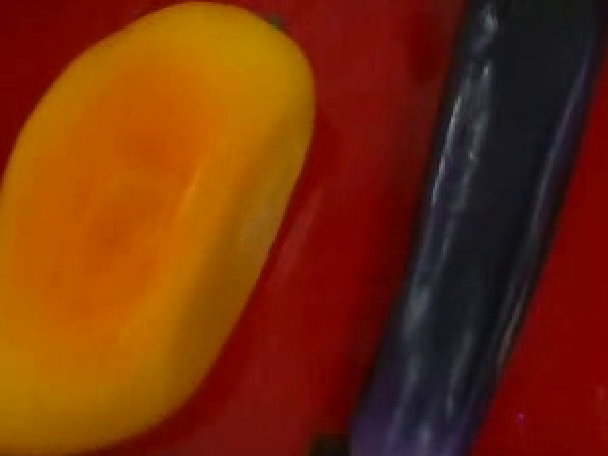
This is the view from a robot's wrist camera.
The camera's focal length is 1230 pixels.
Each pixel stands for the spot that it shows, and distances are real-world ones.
Prompt: Judging from the image, how far is the spot at pixel x=220, y=102 from the spot at pixel x=240, y=178?
Response: Approximately 1.7 centimetres

Prompt: Judging from the image, how far is the spot at pixel x=523, y=247 from the spot at pixel x=230, y=324?
Response: Approximately 7.1 centimetres

Prompt: Judging from the image, how far is the spot at pixel x=263, y=31 from the spot at pixel x=92, y=438?
Response: Approximately 10.0 centimetres

Prompt: How far does the spot at pixel x=562, y=247 lie from the point of view of this shot?
Response: Approximately 30.4 centimetres

Prompt: In this picture, how far from the camera is the spot at pixel x=240, y=178?
Response: Approximately 27.6 centimetres

